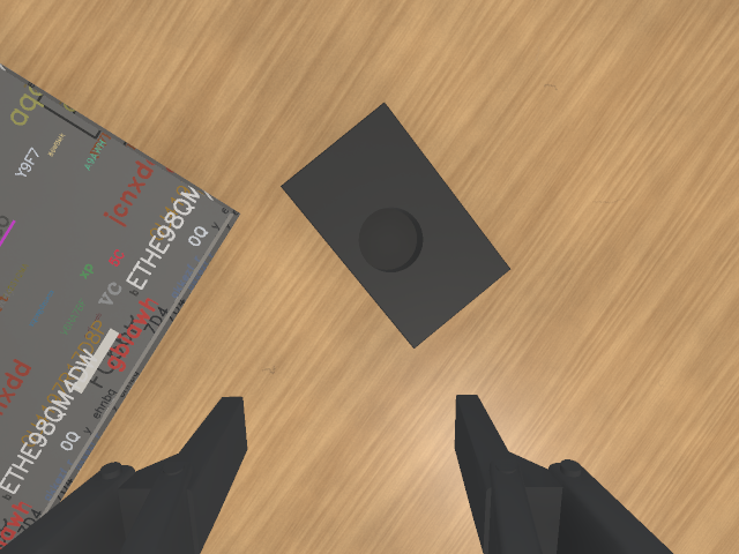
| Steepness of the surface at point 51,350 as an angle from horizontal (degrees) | 0 deg |
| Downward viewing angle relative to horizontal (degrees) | 81 deg |
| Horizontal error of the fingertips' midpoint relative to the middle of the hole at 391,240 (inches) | 2.4 in |
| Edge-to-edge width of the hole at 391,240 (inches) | 1.0 in |
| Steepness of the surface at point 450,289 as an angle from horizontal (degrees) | 0 deg |
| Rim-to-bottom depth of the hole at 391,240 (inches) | 0.5 in |
